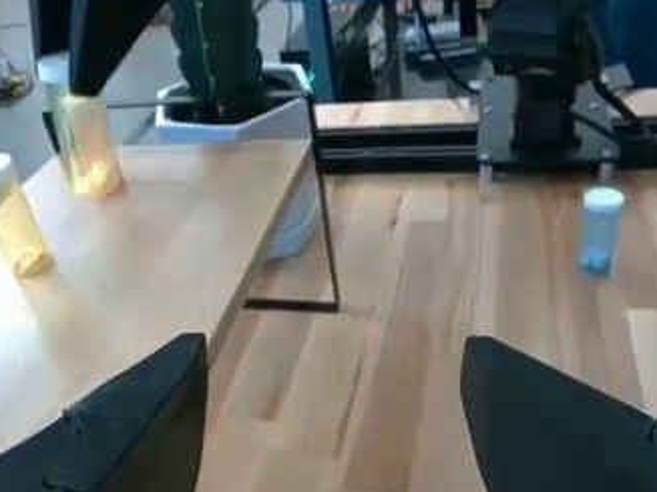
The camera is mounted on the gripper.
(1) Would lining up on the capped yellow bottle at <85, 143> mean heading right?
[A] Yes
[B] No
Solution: B
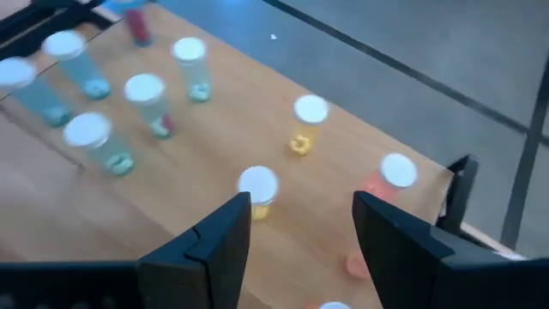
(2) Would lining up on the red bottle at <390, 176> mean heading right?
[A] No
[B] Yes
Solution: B
